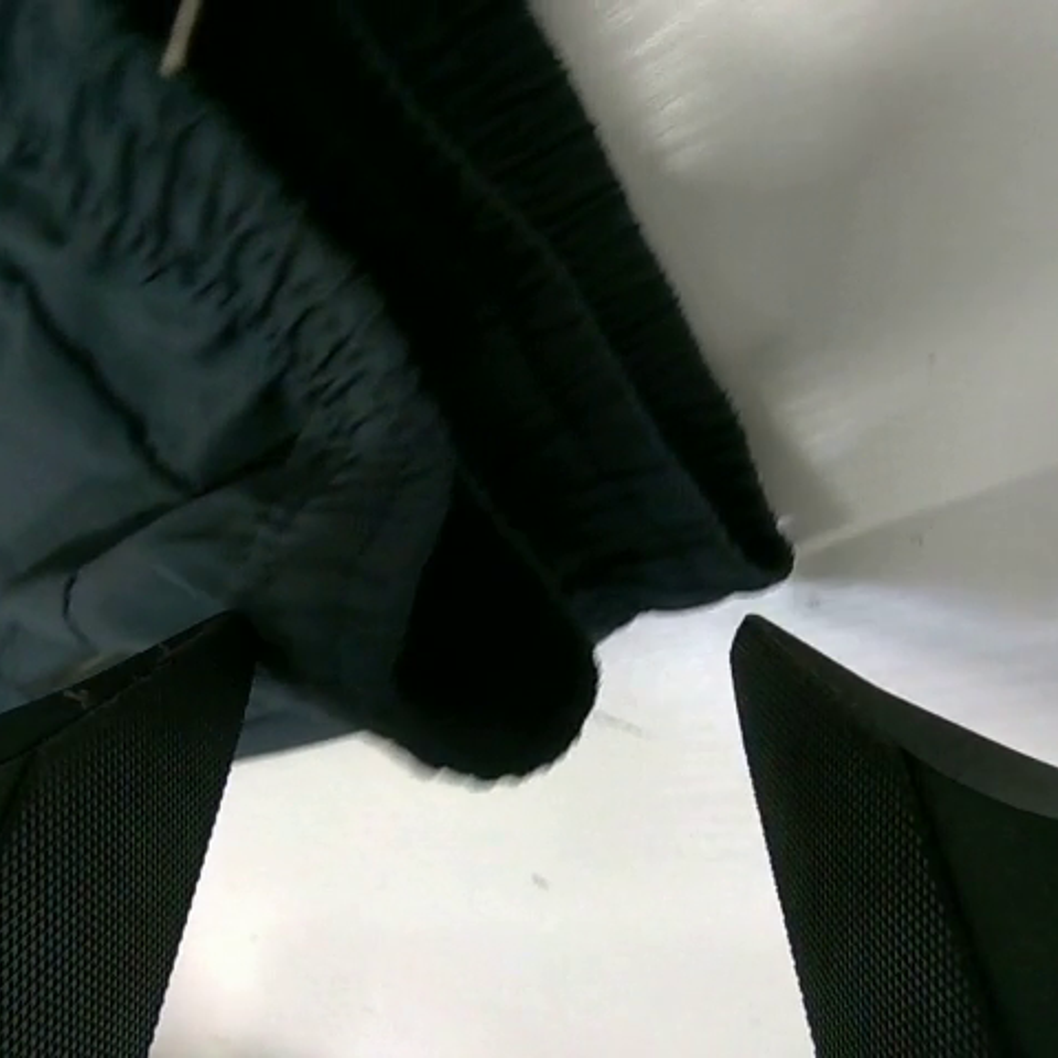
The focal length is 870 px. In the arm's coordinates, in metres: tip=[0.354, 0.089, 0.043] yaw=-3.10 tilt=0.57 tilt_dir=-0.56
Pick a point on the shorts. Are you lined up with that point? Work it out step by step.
Shorts: pixel (133, 375)
Going straight down, the gripper lands at: (536, 581)
Gap right in the picture ~ -0.086 m
Gap up in the picture ~ 0.028 m
Picture right, in the arm's axes = (cos(yaw), sin(yaw)) = (cos(-3.10), sin(-3.10)) = (-0.999, -0.042)
Picture up, in the arm's axes = (-sin(yaw), cos(yaw)) = (0.042, -0.999)
Move = gap right * picture right + gap up * picture up = -0.086 * (-0.999, -0.042) + 0.028 * (0.042, -0.999) = (0.087, -0.024) m
Target = tip + move = (0.354, 0.089) + (0.087, -0.024) = (0.441, 0.065) m
Distance to move = sqrt(0.087**2 + (-0.024)**2) = 0.090 m
Lined up (within 0.02 m)? 0.090 >= 0.02, so no
